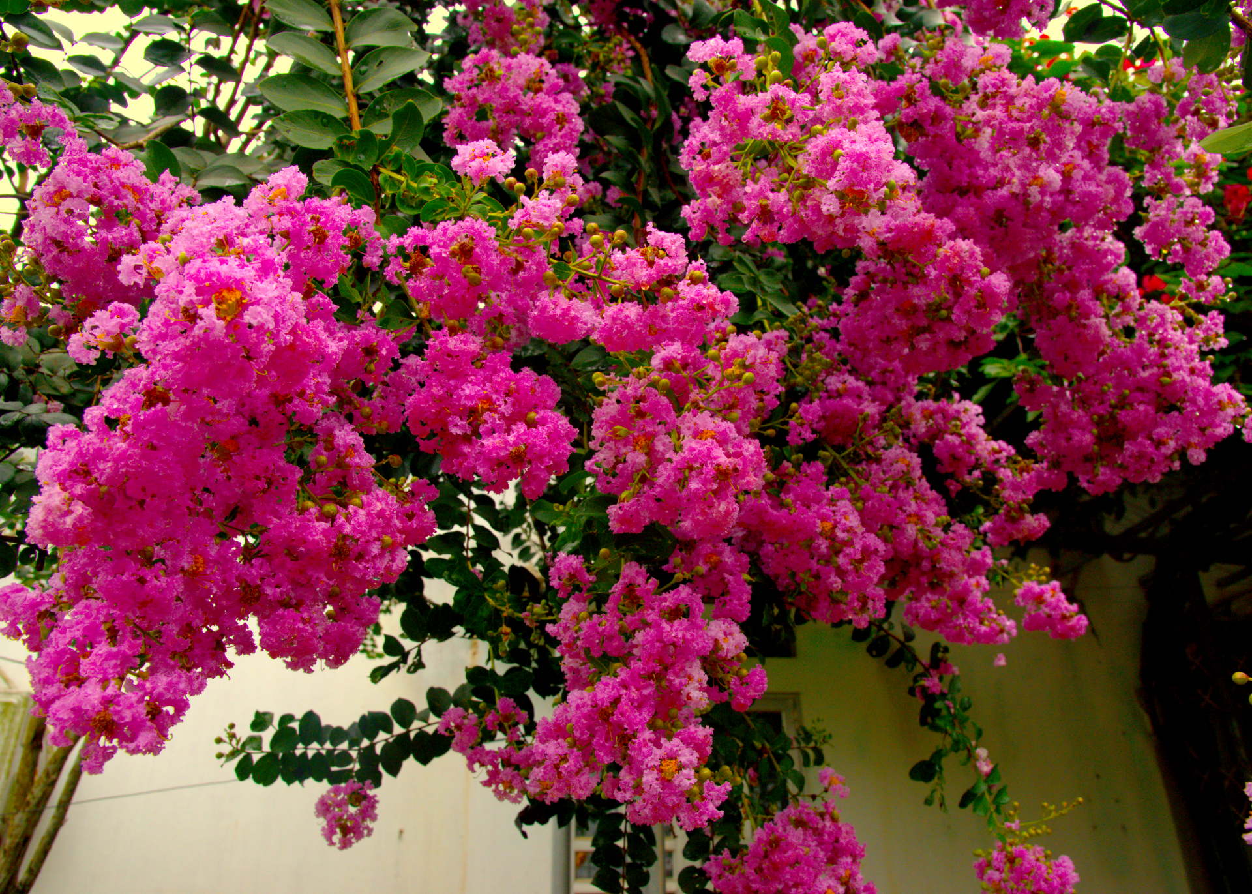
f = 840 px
distance from camera to the pink flower cluster at (625,701) in cm?
Answer:
56 centimetres
Camera-to-green leaf at (302,94) range in cm?
Answer:
63 centimetres
To pick up the pink flower cluster at (625,701), how wide is it across in cm?
Answer:
20 centimetres
What's the end-to-end length of the green leaf at (302,94) in cm?
Answer:
7 centimetres
